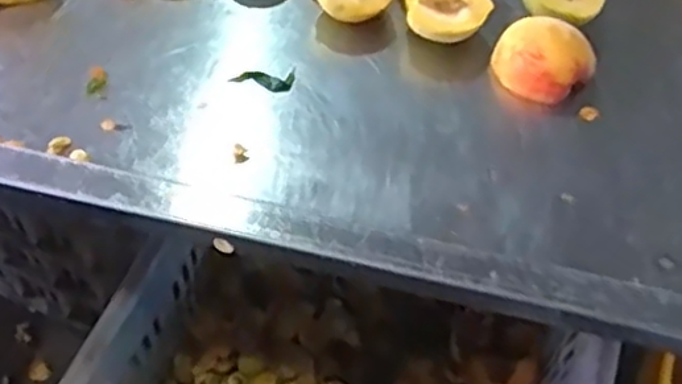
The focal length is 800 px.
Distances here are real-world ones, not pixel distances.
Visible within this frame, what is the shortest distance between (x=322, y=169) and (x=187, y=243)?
7.69 inches

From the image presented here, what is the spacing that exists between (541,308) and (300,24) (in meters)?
0.301

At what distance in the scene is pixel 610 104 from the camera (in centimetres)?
58.9

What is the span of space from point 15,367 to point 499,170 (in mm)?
575

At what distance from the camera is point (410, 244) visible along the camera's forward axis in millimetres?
436

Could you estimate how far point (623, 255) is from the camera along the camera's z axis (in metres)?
0.506

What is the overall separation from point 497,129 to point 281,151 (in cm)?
15.4

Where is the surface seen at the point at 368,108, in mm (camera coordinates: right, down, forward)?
(19, -60, 573)

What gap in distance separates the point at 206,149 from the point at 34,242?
32.4 cm

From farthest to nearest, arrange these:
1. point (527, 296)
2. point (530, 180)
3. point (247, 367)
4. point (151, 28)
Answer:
point (247, 367) > point (151, 28) > point (530, 180) > point (527, 296)

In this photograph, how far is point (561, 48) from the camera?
568 millimetres

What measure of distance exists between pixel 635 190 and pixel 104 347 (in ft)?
1.255

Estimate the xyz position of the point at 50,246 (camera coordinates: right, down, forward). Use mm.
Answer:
(-289, 54, 778)

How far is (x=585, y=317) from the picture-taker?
422 mm

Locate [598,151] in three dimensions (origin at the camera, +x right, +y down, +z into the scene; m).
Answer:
(0.174, -0.028, 0.563)

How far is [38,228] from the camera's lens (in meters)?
0.762

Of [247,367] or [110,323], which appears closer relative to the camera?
[110,323]

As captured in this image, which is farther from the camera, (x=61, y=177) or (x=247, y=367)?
(x=247, y=367)

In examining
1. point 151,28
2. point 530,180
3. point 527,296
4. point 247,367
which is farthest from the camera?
point 247,367

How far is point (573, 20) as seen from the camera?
0.600 metres

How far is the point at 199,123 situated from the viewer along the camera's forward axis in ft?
1.819

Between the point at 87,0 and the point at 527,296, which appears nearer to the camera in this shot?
the point at 527,296

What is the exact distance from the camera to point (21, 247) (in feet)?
2.567
